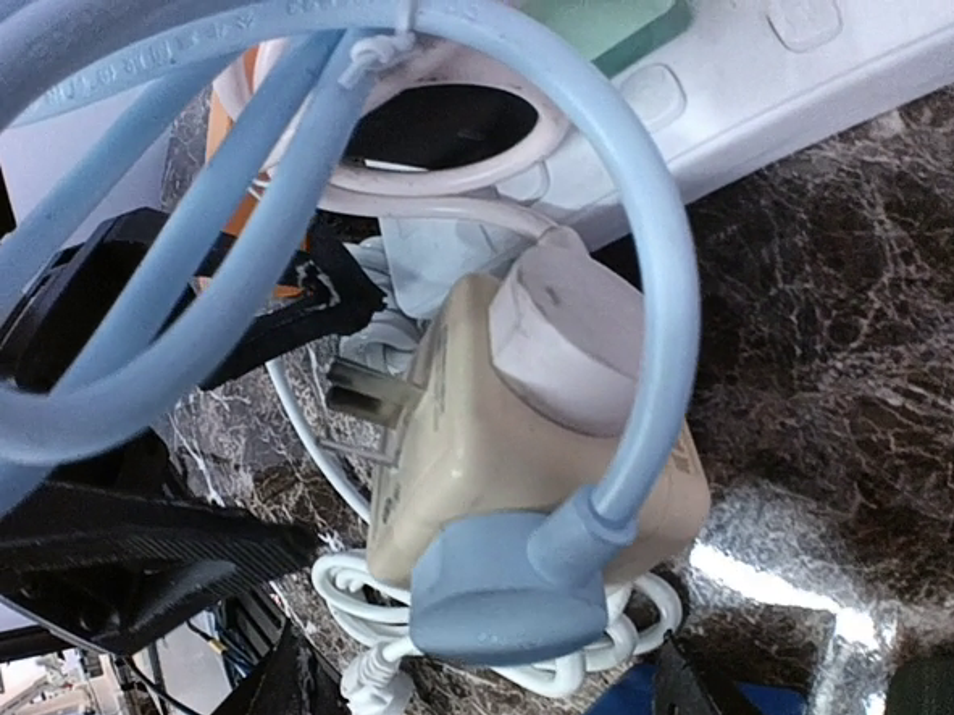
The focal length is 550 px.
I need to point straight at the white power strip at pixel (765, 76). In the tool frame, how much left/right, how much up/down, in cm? Right by 5.7 cm, up by 10.6 cm
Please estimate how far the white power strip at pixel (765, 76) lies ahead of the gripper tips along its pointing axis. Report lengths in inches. About 2.2 in
